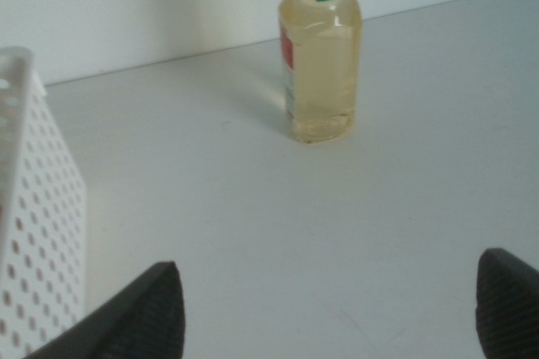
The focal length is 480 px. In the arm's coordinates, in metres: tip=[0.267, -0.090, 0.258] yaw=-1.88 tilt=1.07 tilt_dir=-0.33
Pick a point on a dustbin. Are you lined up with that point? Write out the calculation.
Dustbin: at (42, 221)
Spot straight below the gripper: below the picture
Offset right in the picture ≈ -0.172 m
Offset up in the picture ≈ 0.119 m
Picture right, in the arm's axes = (cos(yaw), sin(yaw)) = (cos(-1.88), sin(-1.88)) = (-0.304, -0.953)
Picture up, in the arm's axes = (-sin(yaw), cos(yaw)) = (0.953, -0.304)
Move = offset right × picture right + offset up × picture up = -0.172 × (-0.304, -0.953) + 0.119 × (0.953, -0.304) = (0.166, 0.128) m
New position = tip + move = (0.267, -0.090) + (0.166, 0.128) = (0.433, 0.038) m
Distance to move = √(0.166² + 0.128²) = 0.210 m
Lined up (within 0.02 m)? 0.210 ≥ 0.02, so no
